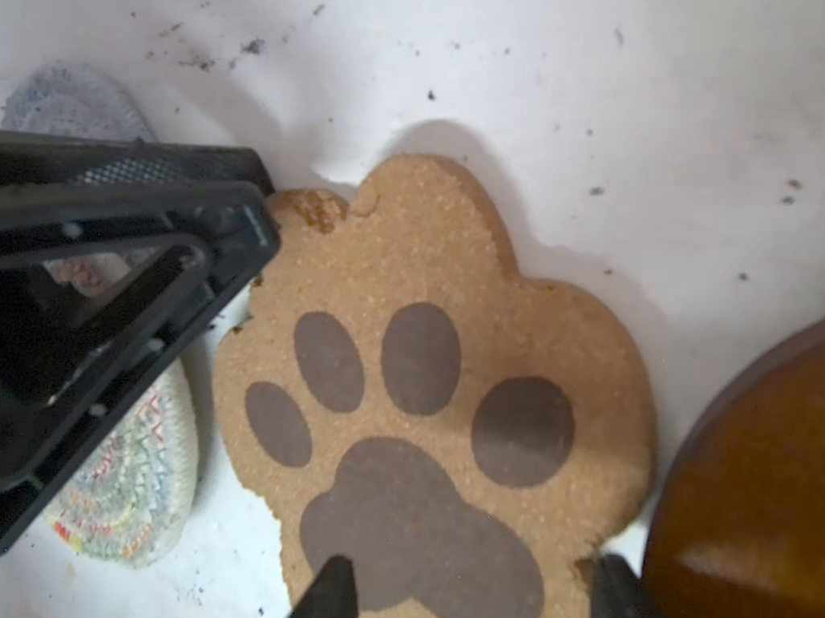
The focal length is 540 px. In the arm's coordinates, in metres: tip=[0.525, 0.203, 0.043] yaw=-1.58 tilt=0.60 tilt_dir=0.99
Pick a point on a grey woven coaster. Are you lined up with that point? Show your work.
Grey woven coaster: pixel (76, 103)
Where the gripper would land if lowered vertically: (514, 525)
Offset right in the picture ≈ -0.148 m
Offset up in the picture ≈ 0.089 m
Picture right, in the arm's axes = (cos(yaw), sin(yaw)) = (cos(-1.58), sin(-1.58)) = (-0.009, -1.000)
Picture up, in the arm's axes = (-sin(yaw), cos(yaw)) = (1.000, -0.009)
Move = offset right × picture right + offset up × picture up = -0.148 × (-0.009, -1.000) + 0.089 × (1.000, -0.009) = (0.090, 0.147) m
Goal = tip + move = (0.525, 0.203) + (0.090, 0.147) = (0.615, 0.350) m
Length of the move = √(0.090² + 0.147²) = 0.172 m
Lined up (within 0.02 m)? 0.172 ≥ 0.02, so no
